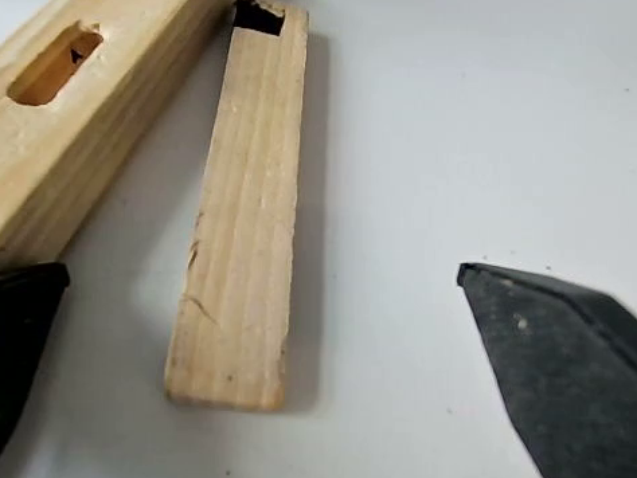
1. Depth estimate for the spot at pixel 260,275, please. I need it in centimeters.
approx. 9.6 cm
2. Okay, the spot at pixel 88,390 versus the spot at pixel 325,149: which one's closer to the camera?
the spot at pixel 88,390
3. Depth reading at the spot at pixel 450,212? I need it in centimeters.
approx. 13.3 cm
